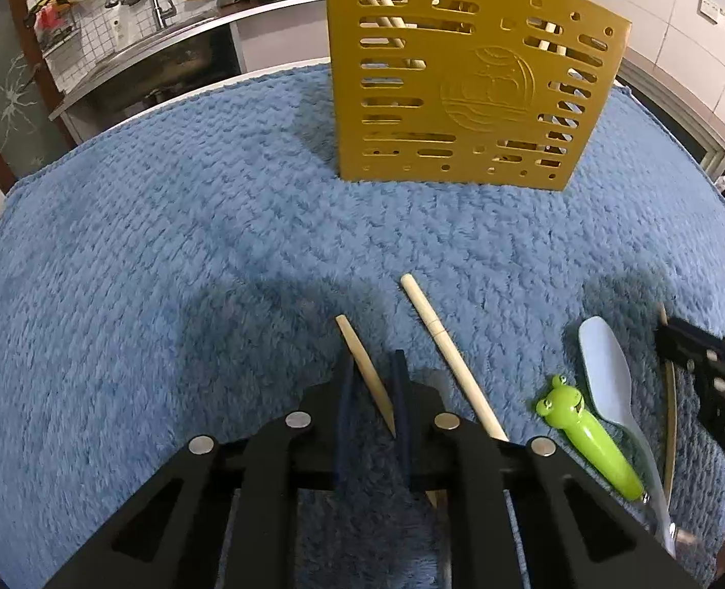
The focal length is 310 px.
more distant: the blue fluffy mat at (168,265) or the light blue spoon at (606,372): the blue fluffy mat
the green frog-handled utensil at (586,433) z-depth: 3.8in
the yellow slotted utensil holder at (474,82) depth from viewpoint: 4.6in
shallower of the spot at (265,465) and the wooden chopstick at (364,362): the spot at (265,465)
depth to the spot at (420,82): 4.7in
the spot at (275,158) observed depth: 7.5in
the spot at (275,353) depth (from camera): 5.1in
the spot at (436,209) distance to camera: 6.5in
